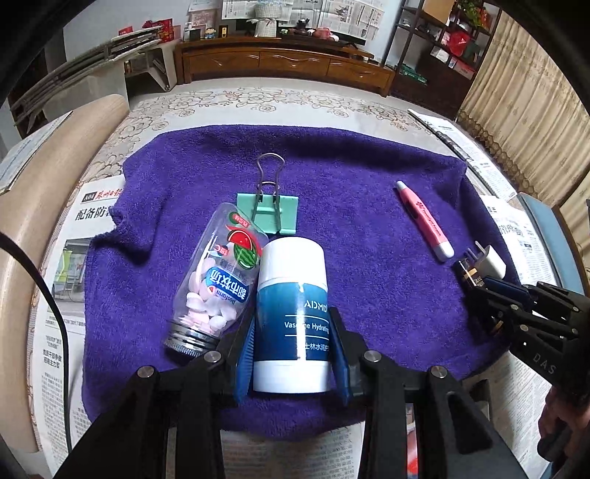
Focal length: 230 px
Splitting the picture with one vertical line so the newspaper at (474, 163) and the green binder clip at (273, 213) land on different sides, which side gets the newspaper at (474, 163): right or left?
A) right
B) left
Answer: A) right
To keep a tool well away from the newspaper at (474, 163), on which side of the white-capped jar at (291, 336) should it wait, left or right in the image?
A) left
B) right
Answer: A) left
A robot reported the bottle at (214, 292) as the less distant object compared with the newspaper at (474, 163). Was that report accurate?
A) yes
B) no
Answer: A) yes
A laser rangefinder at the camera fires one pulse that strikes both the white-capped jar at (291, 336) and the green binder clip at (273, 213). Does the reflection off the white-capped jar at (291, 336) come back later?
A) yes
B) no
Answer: B) no
